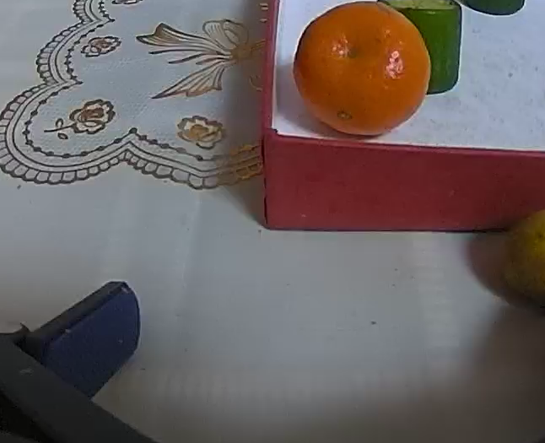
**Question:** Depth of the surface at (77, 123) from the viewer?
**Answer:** 221 millimeters

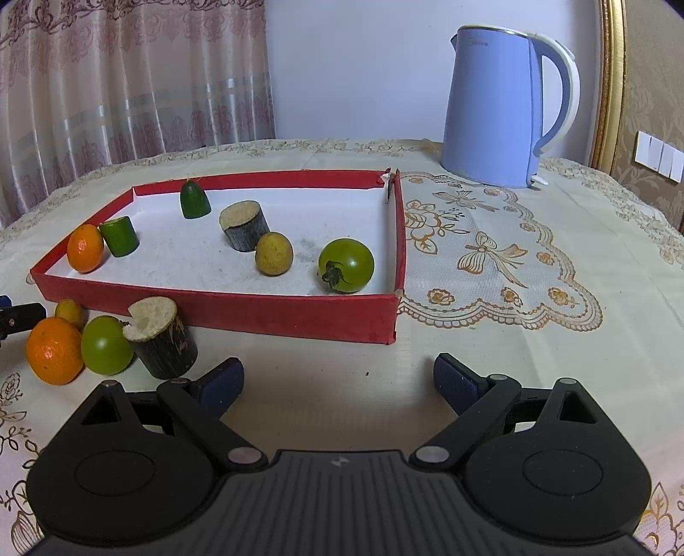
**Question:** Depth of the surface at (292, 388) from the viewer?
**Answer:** 150 millimeters

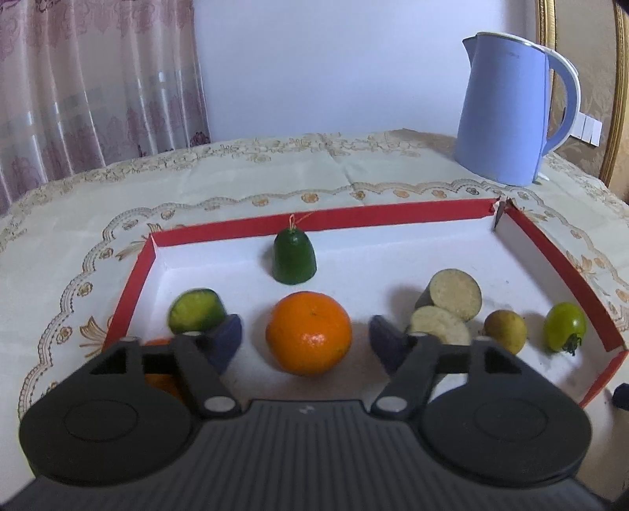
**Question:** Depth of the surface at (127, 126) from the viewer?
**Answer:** 754 millimeters

